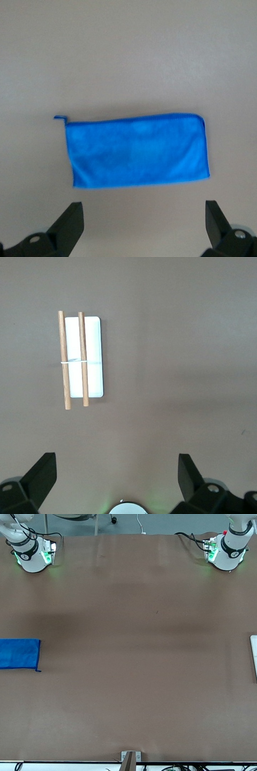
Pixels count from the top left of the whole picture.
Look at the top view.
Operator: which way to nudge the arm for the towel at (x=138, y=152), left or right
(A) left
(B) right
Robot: A
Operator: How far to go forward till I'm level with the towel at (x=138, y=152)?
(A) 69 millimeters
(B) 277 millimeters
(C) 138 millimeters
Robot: B
